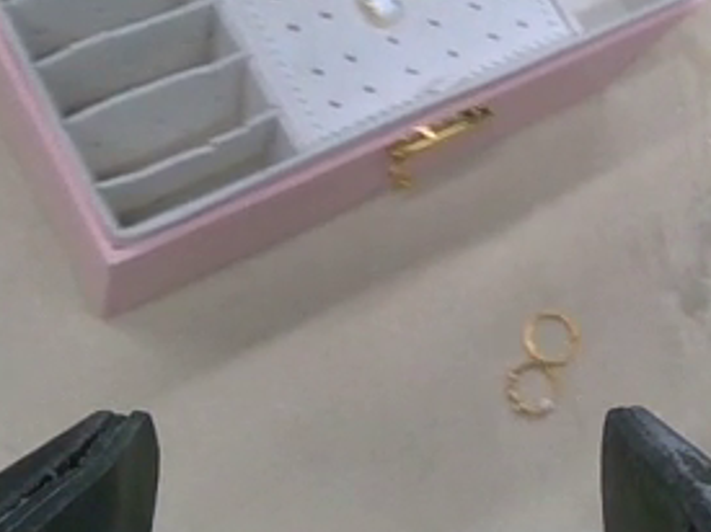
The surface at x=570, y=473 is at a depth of 41 centimeters.
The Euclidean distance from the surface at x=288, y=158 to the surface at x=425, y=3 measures 7 centimeters.
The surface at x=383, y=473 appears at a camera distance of 40 centimeters.
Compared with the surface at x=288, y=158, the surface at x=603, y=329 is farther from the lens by 9 centimeters.
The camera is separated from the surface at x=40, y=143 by 33 centimeters.
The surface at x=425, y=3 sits 36 centimeters from the camera.
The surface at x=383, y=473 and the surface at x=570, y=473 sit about 7 centimeters from each other.
